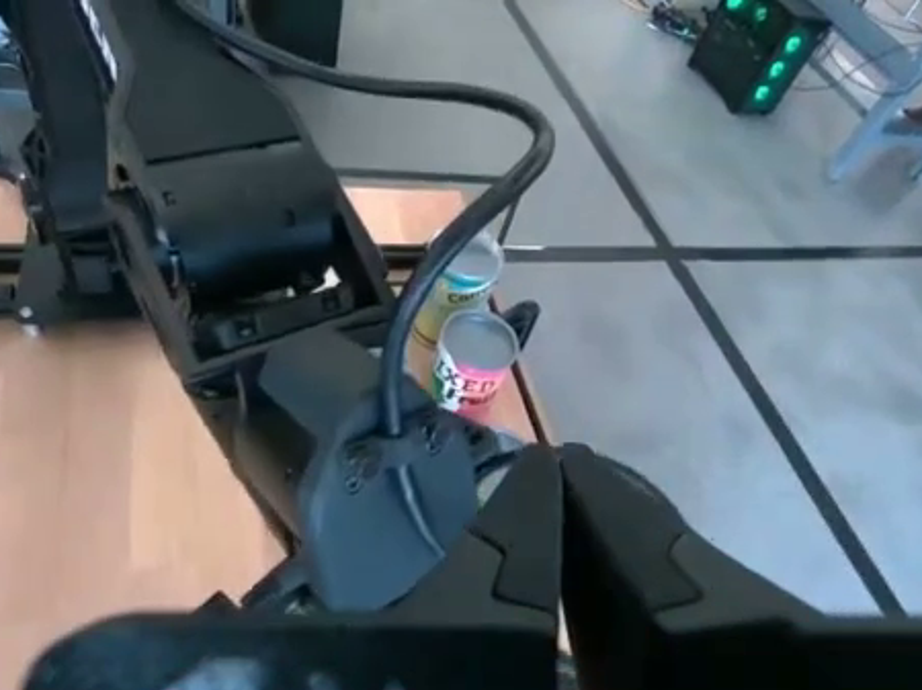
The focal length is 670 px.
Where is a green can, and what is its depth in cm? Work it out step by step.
Pixel: (462, 293)
Endpoints: (424, 342), (498, 244)
Size in the image = √((498 − 424)² + (342 − 244)²) = 123 px
Real size ≈ 11.4 cm
Depth = focal length × real size ÷ size in the image = 670 × 11.4 ÷ 123 = 62.1 cm
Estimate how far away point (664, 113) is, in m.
3.204
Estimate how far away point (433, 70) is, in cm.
291.0
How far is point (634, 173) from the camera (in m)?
2.770
